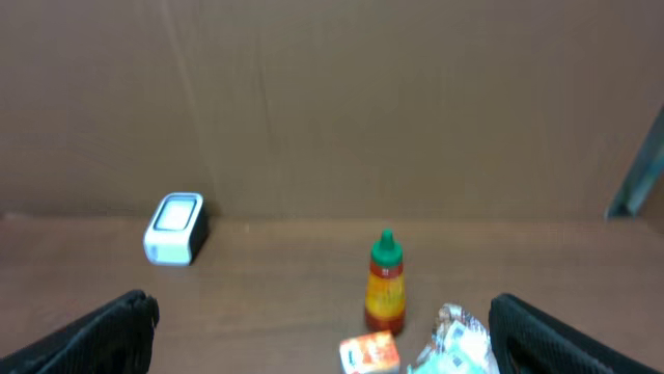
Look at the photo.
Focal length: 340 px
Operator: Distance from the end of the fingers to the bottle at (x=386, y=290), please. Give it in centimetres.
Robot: Approx. 37.2 centimetres.
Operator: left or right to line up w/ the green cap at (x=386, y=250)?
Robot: Right.
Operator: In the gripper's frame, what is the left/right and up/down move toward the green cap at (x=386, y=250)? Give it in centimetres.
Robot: Right: 7.0 centimetres, down: 18.0 centimetres.
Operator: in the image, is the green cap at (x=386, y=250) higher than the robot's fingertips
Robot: Yes.
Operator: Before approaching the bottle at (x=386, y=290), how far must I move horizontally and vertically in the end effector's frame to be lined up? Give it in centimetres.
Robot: Right: 7.4 centimetres, down: 23.9 centimetres.
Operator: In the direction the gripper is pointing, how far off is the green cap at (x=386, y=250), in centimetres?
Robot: Approx. 28.1 centimetres.
